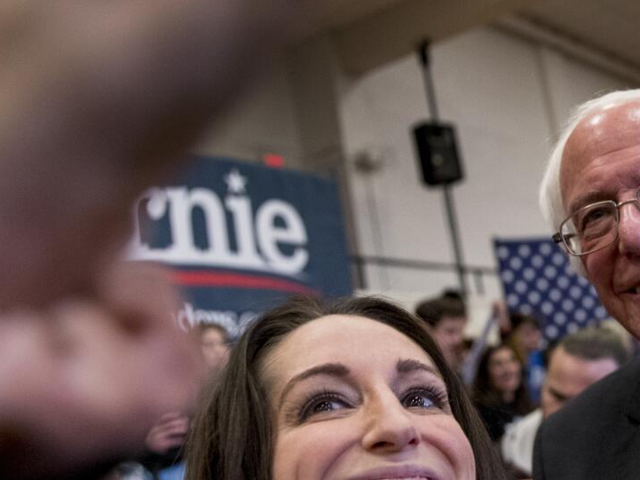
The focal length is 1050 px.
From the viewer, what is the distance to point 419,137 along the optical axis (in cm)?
841

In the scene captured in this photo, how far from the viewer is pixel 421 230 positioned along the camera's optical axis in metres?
9.20

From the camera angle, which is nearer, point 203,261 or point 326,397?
point 326,397

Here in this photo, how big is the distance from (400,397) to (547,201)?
765 millimetres

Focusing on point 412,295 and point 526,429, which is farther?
point 412,295

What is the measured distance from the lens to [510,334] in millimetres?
5250

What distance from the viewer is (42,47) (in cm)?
29

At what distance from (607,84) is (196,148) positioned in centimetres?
1151

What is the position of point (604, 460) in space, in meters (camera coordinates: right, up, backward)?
(0.55, -0.43, -2.01)

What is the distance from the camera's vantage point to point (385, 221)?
8.87 meters

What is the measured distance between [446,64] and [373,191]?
5.57ft

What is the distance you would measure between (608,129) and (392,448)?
0.82 metres

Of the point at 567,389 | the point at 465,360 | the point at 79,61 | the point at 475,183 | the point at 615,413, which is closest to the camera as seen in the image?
the point at 79,61

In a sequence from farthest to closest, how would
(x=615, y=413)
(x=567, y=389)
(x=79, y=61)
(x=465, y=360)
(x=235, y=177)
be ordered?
(x=235, y=177)
(x=465, y=360)
(x=567, y=389)
(x=615, y=413)
(x=79, y=61)

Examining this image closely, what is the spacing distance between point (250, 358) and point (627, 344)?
2.40m

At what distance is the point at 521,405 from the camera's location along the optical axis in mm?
4554

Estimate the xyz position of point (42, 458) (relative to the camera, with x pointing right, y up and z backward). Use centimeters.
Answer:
(-8, -6, -30)

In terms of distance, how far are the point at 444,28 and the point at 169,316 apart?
323 inches

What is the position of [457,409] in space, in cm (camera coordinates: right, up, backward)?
(22, -27, -165)

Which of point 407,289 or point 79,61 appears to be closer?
point 79,61

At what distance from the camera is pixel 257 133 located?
8.48m

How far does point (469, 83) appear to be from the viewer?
994cm

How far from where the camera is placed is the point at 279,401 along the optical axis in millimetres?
1505
